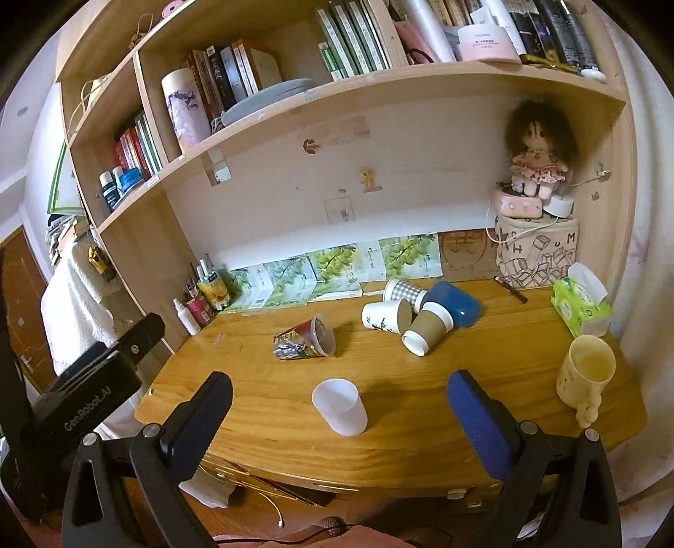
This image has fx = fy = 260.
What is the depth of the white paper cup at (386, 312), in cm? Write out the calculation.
True size: about 5.8 cm
Endpoints: (385, 302), (388, 331)
Size in the image = sqrt((388 - 385)^2 + (331 - 302)^2) = 29 px
Depth = focal length * true size / size in the image = 260 * 5.8 / 29 = 52.0 cm
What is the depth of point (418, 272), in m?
0.678
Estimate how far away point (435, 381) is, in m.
0.399
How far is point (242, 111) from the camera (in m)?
0.291
